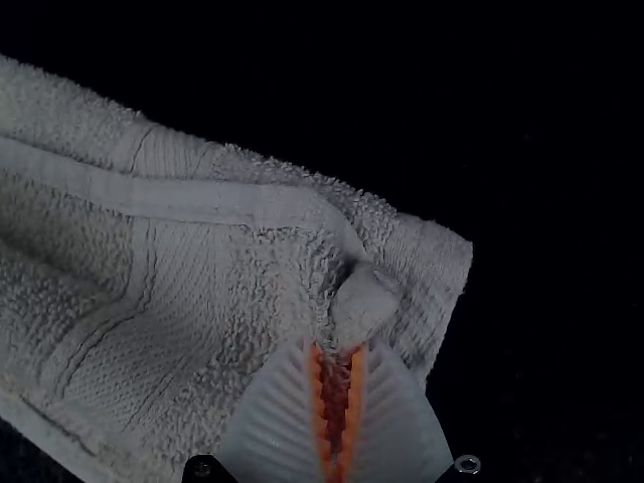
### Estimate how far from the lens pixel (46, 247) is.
14.1 cm

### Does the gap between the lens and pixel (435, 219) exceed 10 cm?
yes

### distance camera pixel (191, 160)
13.9 cm

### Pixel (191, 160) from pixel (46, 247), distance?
5.1 cm

